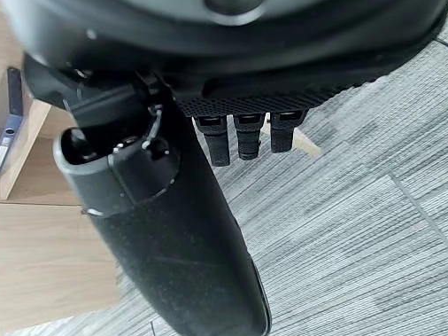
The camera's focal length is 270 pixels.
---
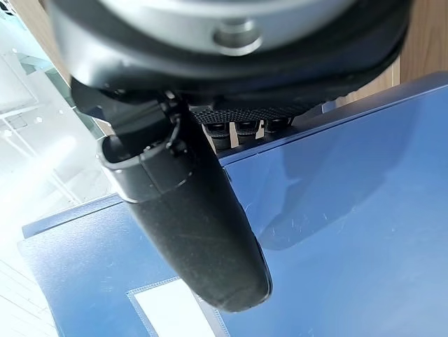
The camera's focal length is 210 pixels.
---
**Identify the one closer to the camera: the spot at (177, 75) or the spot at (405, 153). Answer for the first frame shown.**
The spot at (177, 75).

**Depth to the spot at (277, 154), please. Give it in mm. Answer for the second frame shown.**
126 millimeters.

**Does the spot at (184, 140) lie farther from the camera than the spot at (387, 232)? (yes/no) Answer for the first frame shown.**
No.

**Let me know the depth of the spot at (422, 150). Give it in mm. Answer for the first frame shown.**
551 millimeters.

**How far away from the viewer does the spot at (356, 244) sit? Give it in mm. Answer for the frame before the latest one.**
600 millimeters.

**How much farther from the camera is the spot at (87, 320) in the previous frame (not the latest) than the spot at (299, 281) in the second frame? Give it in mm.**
1219 millimeters.

